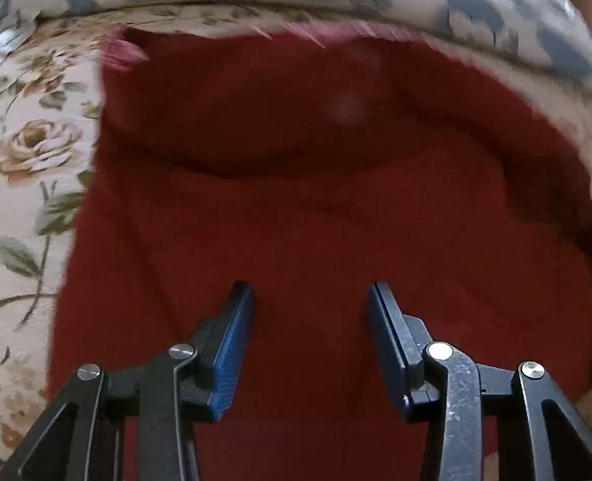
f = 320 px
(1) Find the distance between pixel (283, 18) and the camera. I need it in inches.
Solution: 20.3 inches
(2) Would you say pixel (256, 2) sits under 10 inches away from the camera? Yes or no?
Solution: No
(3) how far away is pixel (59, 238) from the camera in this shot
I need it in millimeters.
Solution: 241 millimeters
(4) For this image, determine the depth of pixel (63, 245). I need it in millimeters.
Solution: 240 millimeters
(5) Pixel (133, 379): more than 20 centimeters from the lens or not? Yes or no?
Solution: No
